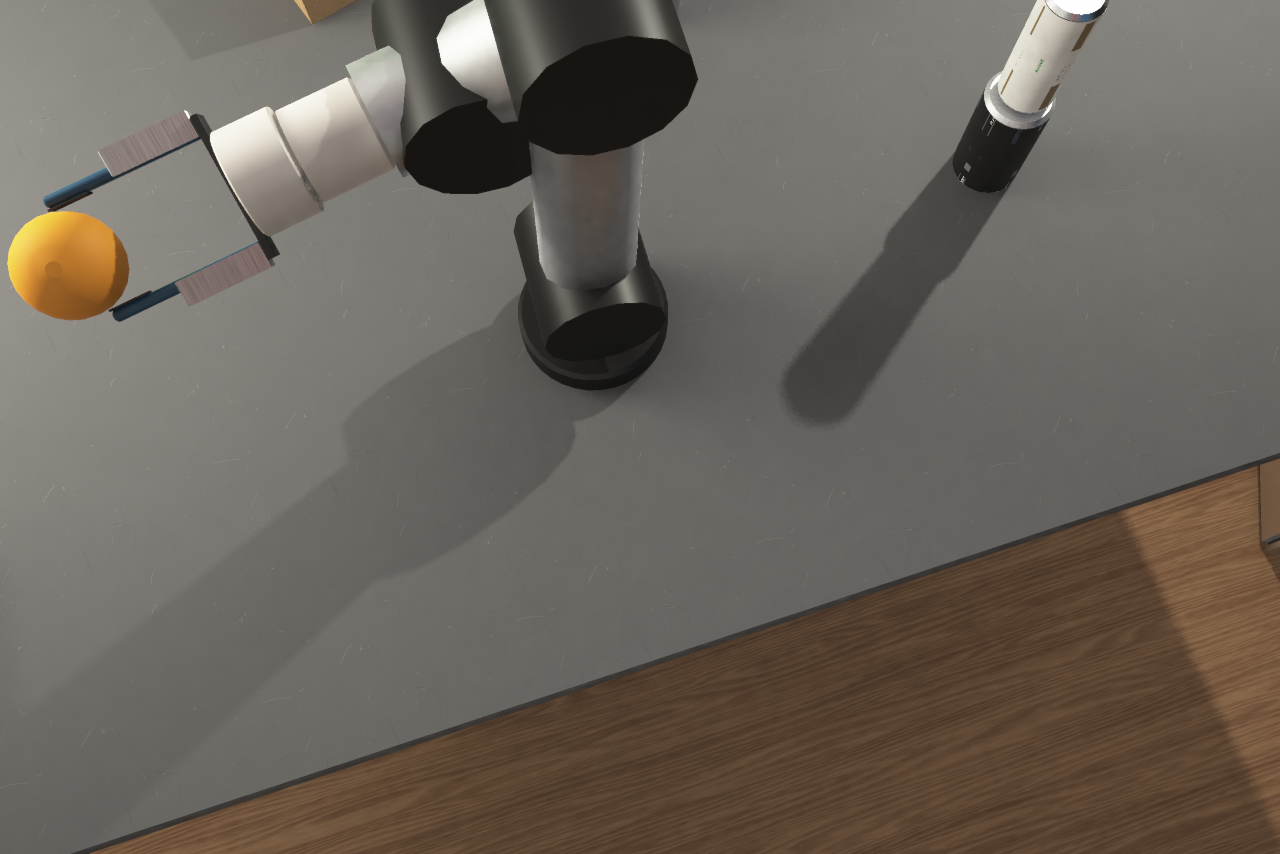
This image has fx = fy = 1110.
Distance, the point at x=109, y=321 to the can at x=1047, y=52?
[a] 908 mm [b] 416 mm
[a]
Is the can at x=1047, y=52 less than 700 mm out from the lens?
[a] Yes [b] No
[b]
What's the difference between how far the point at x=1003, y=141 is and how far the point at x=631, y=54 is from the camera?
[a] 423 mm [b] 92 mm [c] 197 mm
[a]
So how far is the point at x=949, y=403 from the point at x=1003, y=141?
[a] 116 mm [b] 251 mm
[b]
